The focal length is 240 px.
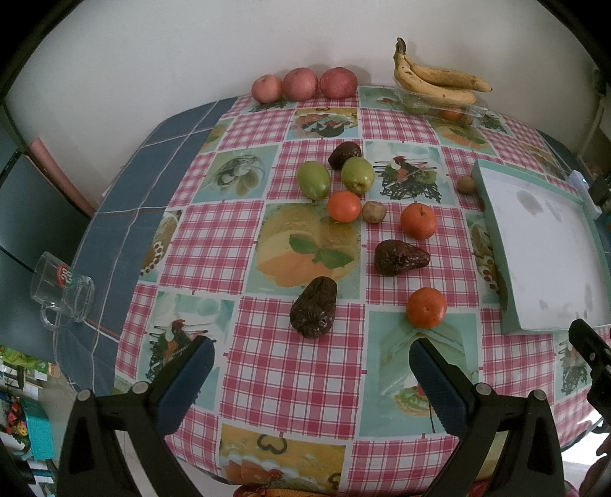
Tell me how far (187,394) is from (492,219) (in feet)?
1.023

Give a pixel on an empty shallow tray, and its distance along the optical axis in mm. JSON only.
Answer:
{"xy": [493, 214], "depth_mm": 203}

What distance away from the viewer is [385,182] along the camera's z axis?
27.7cm

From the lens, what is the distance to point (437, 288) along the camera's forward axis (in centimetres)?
21.0

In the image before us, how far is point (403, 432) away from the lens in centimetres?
15.6

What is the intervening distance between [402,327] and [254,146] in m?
0.342

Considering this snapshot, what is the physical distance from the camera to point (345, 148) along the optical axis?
0.269 m

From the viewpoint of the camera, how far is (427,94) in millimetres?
281

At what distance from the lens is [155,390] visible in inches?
2.39

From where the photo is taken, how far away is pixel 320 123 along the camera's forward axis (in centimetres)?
34.4

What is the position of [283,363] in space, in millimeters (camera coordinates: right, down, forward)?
(-24, 85, 199)

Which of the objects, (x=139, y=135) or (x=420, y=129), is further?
(x=139, y=135)

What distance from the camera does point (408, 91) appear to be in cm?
29.5

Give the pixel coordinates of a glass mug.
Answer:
(63, 293)

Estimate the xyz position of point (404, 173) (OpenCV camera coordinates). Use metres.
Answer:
(0.128, -0.128, 0.280)

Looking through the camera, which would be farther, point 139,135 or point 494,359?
point 139,135

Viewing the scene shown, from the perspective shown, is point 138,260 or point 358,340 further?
point 138,260

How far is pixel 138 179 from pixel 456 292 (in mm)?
590

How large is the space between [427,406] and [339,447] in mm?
85
